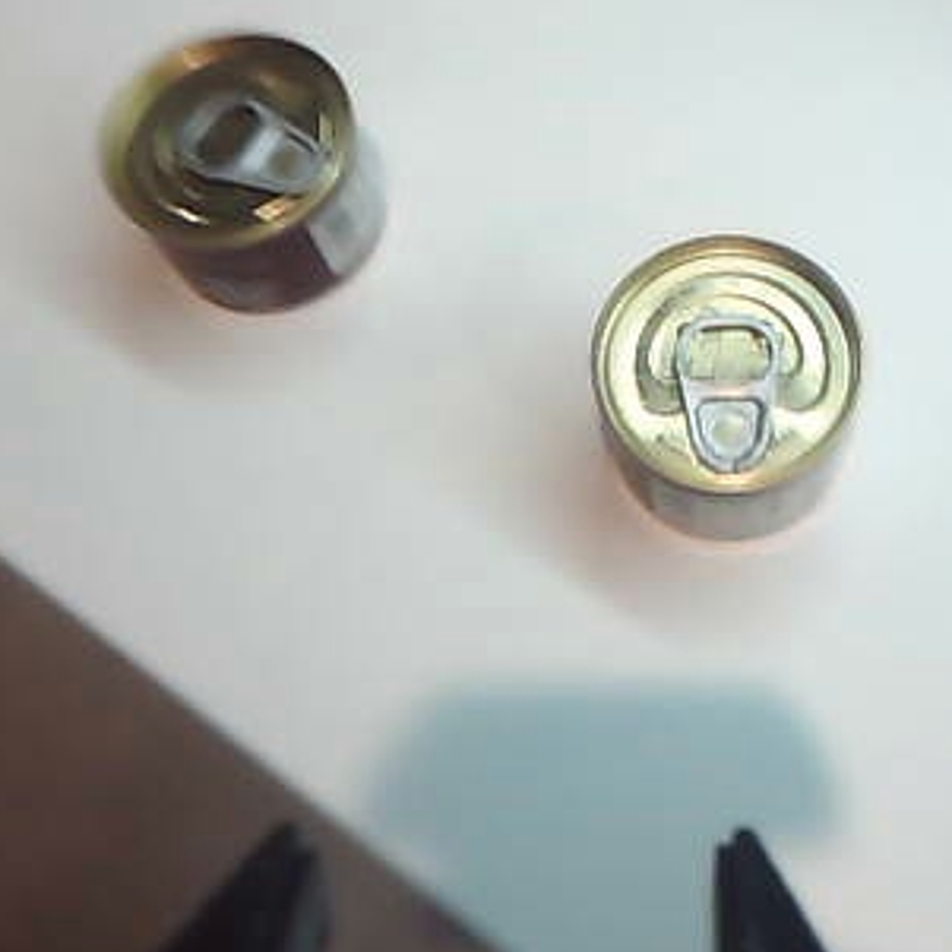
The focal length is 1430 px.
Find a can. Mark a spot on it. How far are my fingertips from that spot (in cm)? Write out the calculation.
Where the fingertips would meet: pixel (522, 884), depth: about 9.6 cm
Can: pixel (725, 346), depth: about 29.0 cm
Ahead = object depth - fingertip depth = 29.0 - 9.6 = 19.4 cm
Right of the fingertips: about 2.3 cm
Down from the fingertips: about -3.3 cm
Total distance = sqrt(ahead^2 + right^2 + down^2) = sqrt(19.4^2 + 2.3^2 + (-3.3)^2) = 19.8 cm
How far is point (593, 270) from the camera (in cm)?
34.2
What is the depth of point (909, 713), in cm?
29.1
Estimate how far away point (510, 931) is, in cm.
27.7
